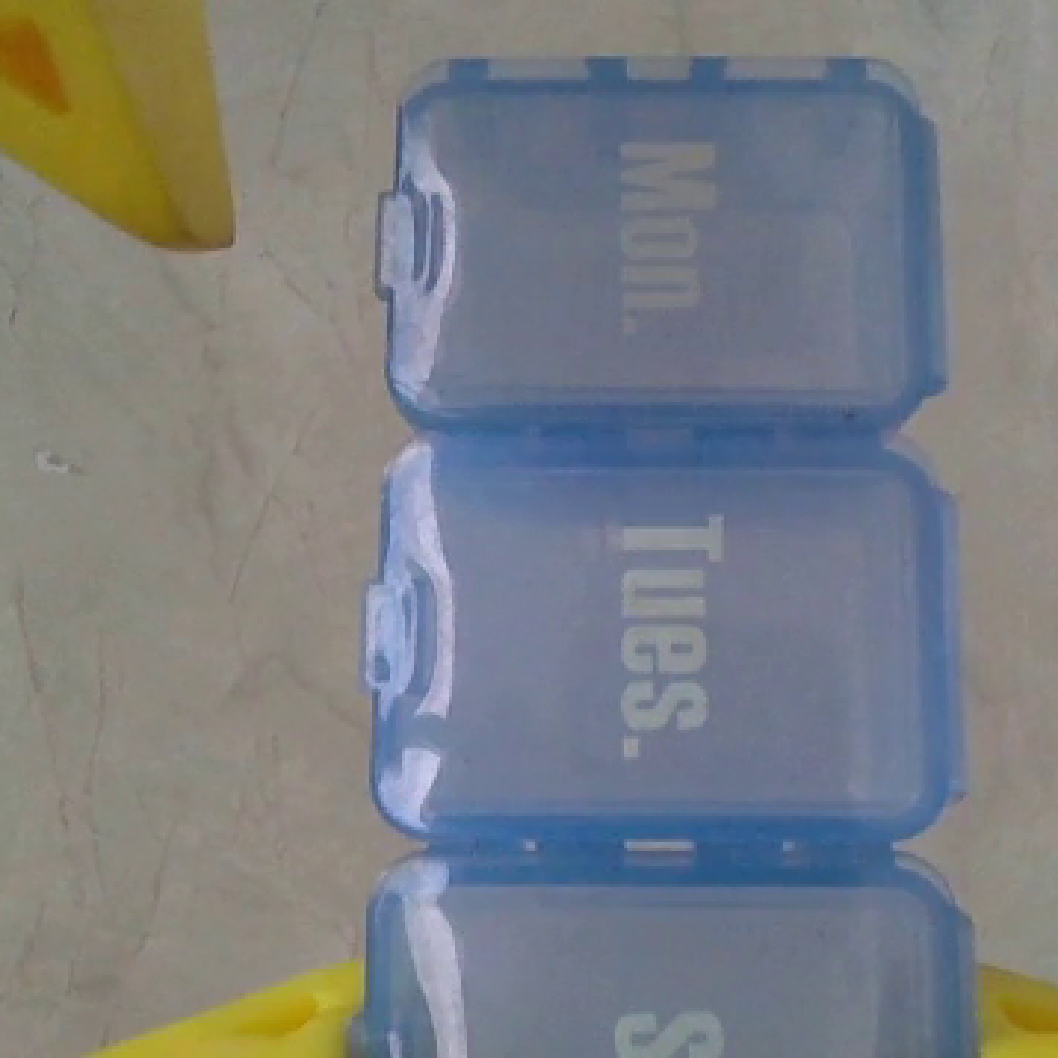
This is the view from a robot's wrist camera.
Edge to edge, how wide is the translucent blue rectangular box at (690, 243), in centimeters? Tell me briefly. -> Roughly 2.7 cm.
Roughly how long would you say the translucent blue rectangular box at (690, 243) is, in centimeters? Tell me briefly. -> It's about 4.0 cm long.
